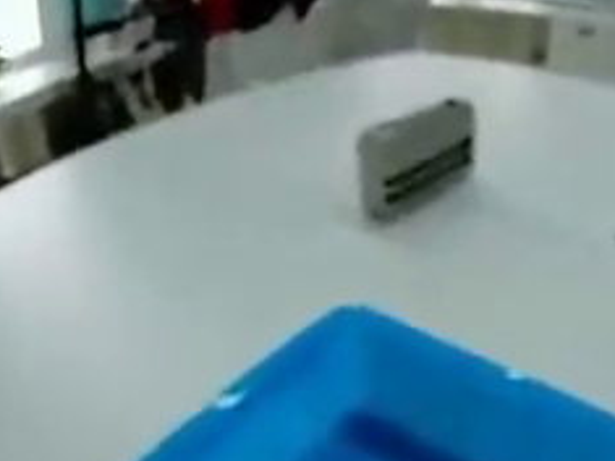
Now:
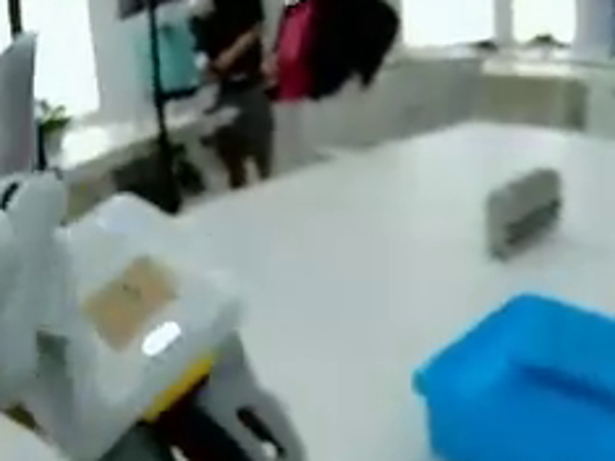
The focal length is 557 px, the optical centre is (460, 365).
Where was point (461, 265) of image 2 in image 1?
[328, 234]
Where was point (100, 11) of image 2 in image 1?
out of view
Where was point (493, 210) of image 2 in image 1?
[367, 157]
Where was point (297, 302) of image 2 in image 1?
[101, 292]
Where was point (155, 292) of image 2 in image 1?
out of view
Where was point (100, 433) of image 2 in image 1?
out of view
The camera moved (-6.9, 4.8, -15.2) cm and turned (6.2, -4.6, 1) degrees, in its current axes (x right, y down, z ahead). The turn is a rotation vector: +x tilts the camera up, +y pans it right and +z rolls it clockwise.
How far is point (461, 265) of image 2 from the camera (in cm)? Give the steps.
Match in image 1: (328, 234)
Lens distortion: too large to triangulate
Estimated depth ~ 54.7 cm
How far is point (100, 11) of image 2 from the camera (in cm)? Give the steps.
Match in image 1: out of view, so can't triangulate
Estimated depth ~ 283.8 cm
